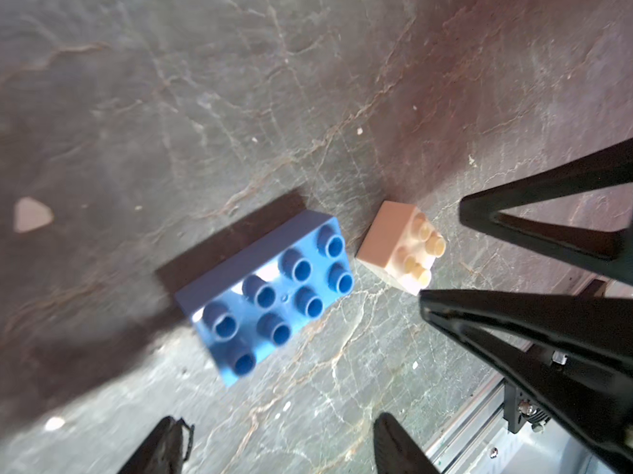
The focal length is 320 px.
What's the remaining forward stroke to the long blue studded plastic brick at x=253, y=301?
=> 2.6 centimetres.
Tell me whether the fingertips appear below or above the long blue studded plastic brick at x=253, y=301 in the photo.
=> Below.
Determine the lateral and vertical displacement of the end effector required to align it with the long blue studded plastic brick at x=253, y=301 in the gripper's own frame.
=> Left 0.8 centimetres, up 2.5 centimetres.
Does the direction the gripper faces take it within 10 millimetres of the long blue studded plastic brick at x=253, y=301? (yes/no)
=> no
